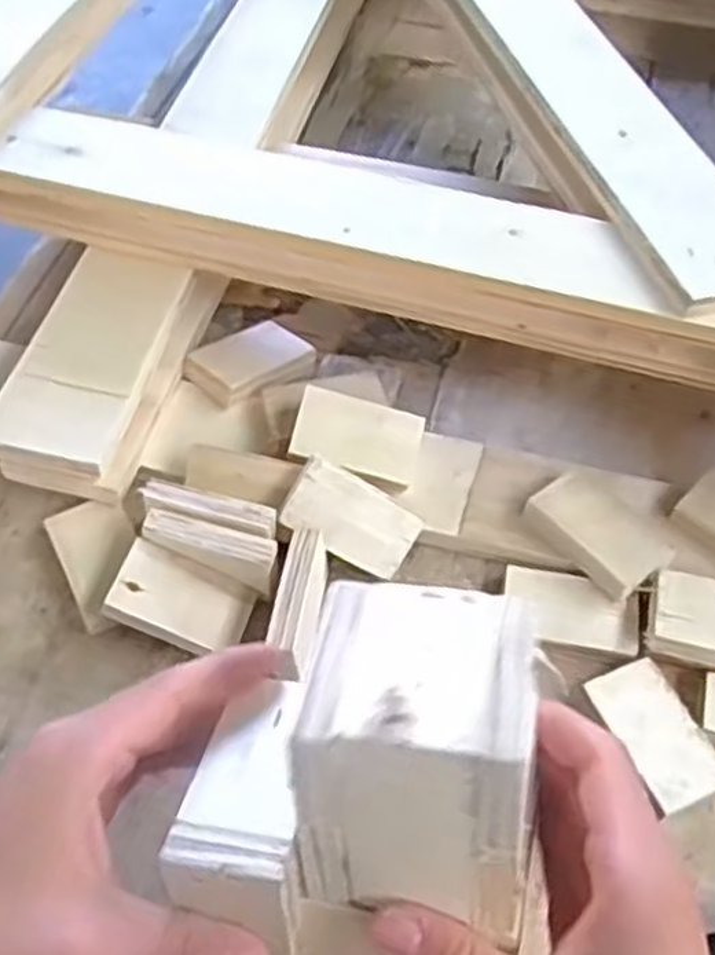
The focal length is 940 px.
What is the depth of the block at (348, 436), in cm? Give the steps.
Opposite edges: (296, 419), (418, 455)
Real size ≈ 7.3 cm
Size in pixels = √((418 - 296)² + (455 - 419)²) = 127 px
Distance from the camera = focal length × real size / size in pixels = 940 × 7.3 / 127 = 54.0 cm
